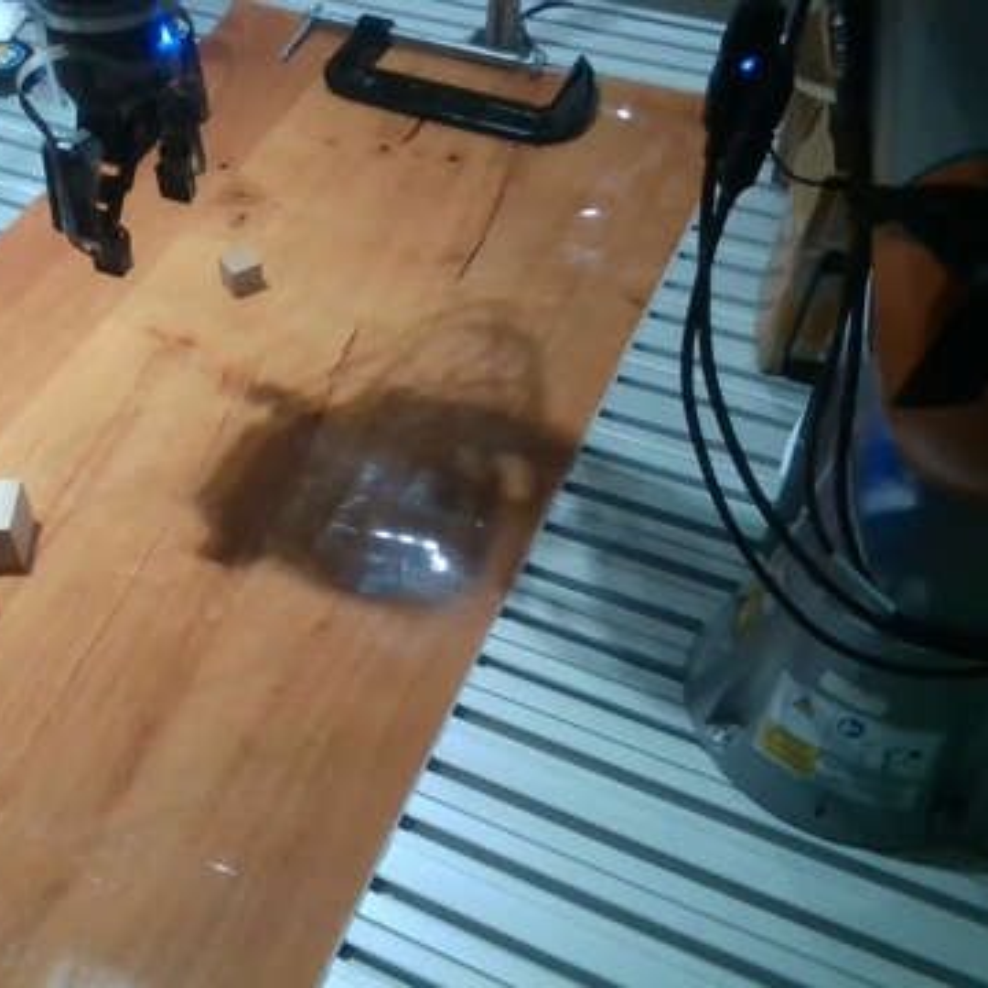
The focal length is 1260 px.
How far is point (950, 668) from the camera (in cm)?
66.3
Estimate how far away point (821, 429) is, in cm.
72.1
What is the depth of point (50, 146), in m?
0.74
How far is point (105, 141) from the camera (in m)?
0.75
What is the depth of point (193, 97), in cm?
82.5
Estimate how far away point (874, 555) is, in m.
0.67
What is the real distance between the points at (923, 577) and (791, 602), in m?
0.07
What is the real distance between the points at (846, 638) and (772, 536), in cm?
7.4
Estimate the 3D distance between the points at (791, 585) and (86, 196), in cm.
46.3
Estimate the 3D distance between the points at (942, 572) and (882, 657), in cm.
5.5
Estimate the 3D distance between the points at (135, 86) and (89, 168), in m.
0.05
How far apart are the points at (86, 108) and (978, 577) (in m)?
0.55
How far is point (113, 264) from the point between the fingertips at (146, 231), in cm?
5.1
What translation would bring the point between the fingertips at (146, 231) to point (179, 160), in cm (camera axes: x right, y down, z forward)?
2.2, -4.8, 0.1
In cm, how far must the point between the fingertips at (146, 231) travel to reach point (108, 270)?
5.6
